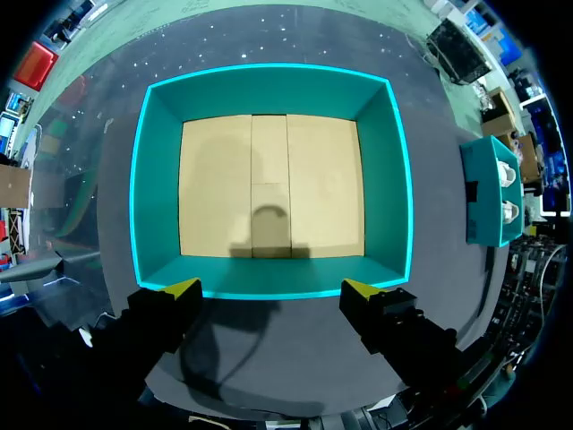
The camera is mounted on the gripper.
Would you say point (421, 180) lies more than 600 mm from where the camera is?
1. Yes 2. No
2
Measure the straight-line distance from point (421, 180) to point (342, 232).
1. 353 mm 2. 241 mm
2
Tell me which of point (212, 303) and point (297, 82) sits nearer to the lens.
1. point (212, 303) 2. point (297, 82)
2
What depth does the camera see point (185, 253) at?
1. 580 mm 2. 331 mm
2
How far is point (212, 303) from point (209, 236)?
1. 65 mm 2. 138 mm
2
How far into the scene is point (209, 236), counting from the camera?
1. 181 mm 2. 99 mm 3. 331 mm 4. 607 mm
3
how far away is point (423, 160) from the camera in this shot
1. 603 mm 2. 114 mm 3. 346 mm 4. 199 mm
3
